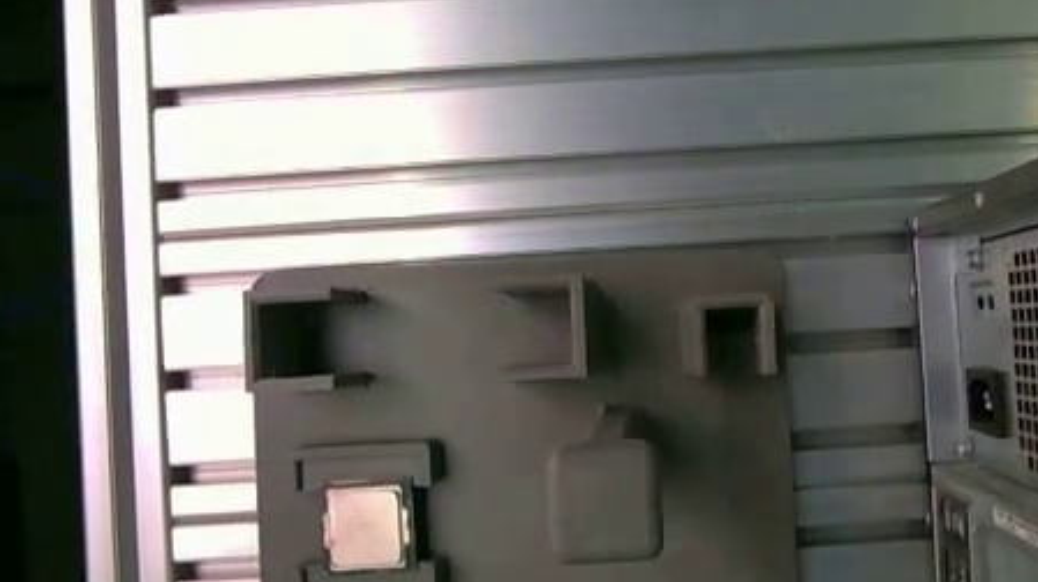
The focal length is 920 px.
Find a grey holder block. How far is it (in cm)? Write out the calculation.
Position in the image: (729, 331)
Opposite edges: (683, 338), (776, 334)
Apparent span = sqrt((776 - 683)^2 + (338 - 334)^2) = 93 px
Physical span ≈ 3.4 cm
Depth = focal length * physical span / apparent span = 920 * 3.4 / 93 = 33.6 cm
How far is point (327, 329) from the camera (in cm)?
37.7
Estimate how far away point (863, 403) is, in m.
0.380
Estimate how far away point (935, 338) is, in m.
0.369
